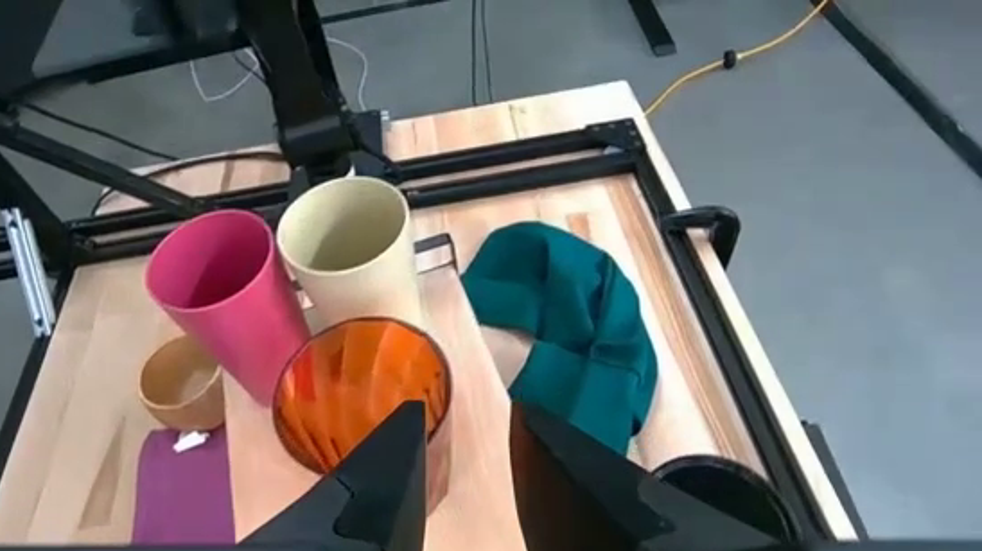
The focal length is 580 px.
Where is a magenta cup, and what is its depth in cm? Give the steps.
Pixel: (221, 244)
Opposite edges: (198, 339), (279, 260)
Span in pixels = sqrt((279 - 198)^2 + (339 - 260)^2) = 113 px
Physical span: about 6.5 cm
Distance from the camera = focal length * physical span / span in pixels = 580 * 6.5 / 113 = 33.4 cm
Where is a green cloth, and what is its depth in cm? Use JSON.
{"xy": [548, 288], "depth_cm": 58.0}
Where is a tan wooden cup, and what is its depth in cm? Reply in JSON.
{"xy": [182, 388], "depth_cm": 59.4}
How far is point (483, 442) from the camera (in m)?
0.382
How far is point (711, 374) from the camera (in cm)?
54.0
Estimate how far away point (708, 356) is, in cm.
55.1
